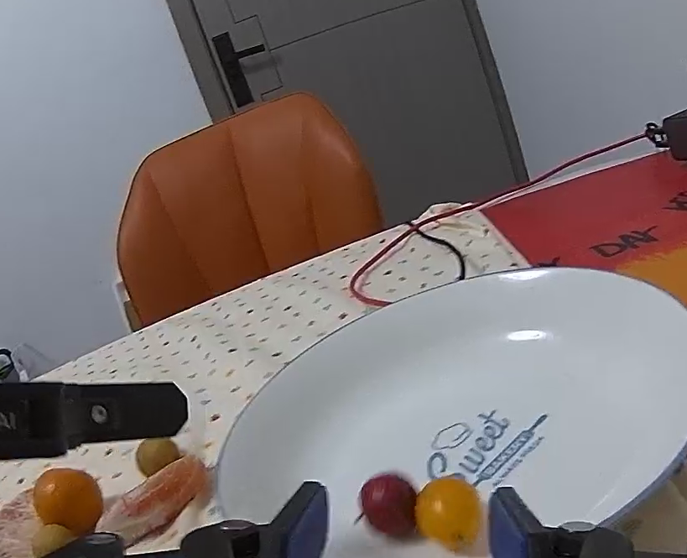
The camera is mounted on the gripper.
Operator: Is the spot at [252, 498] out past 10cm from the camera? Return a boolean.
Robot: True
Operator: I'm trying to tell which is farther from the camera, the spot at [606, 492] or the spot at [14, 147].
Robot: spot at [14, 147]
Operator: What's the distance from my viewpoint to the spot at [49, 277]? Report lengths in centimeters.
Robot: 200.7
Operator: From this vantage point, how far off is the spot at [533, 257]? Report lengths in centimeters.
Robot: 44.3
Operator: Report the depth value at the spot at [418, 438]. Report lengths in centimeters.
Robot: 28.2
Operator: Tell me the distance from the camera to the spot at [372, 134]. Report lengths in centimeters.
Robot: 196.1
Operator: Distance between the spot at [606, 492] and the spot at [533, 257] please
Report lengths in centimeters.
Robot: 26.9
